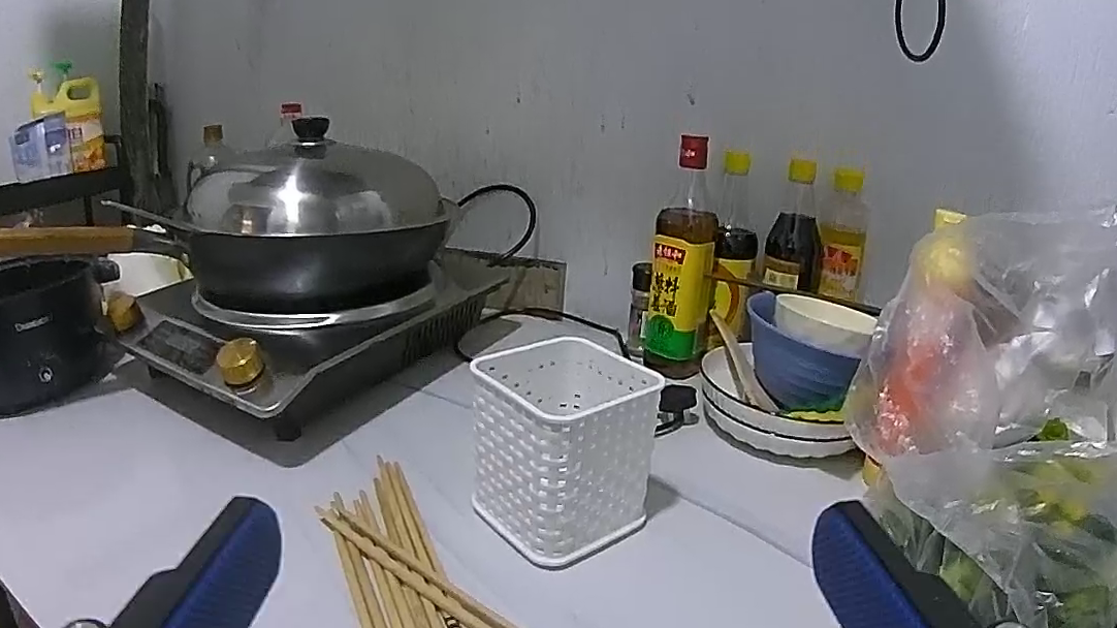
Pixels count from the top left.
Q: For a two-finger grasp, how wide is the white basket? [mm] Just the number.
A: 119
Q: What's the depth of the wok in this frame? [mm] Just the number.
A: 544
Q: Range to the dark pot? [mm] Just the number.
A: 480
